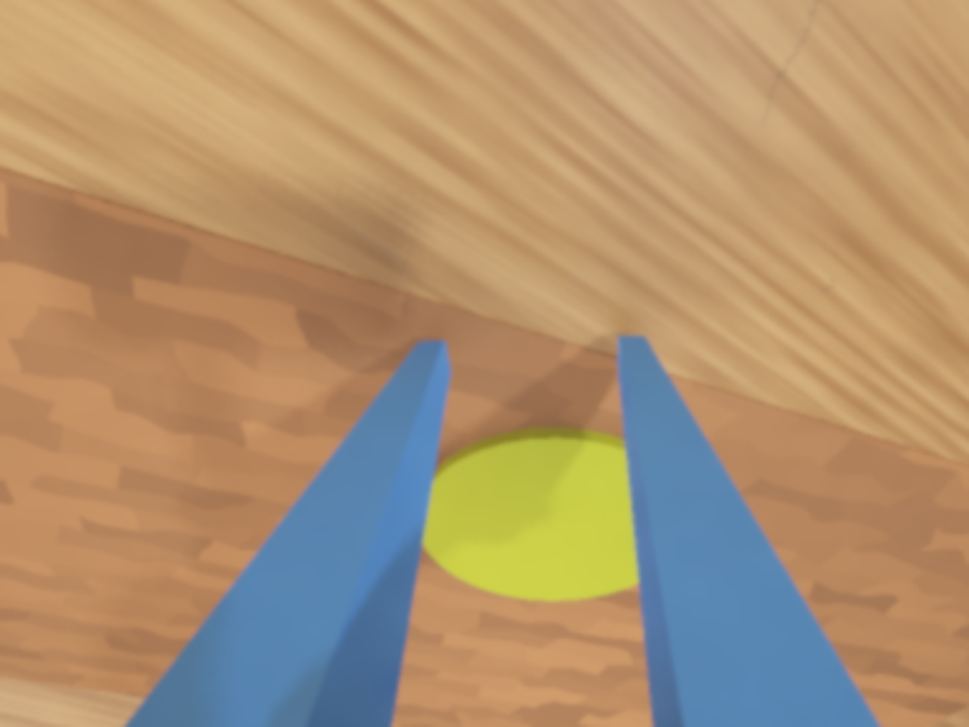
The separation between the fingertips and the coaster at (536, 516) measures 6.6 cm.
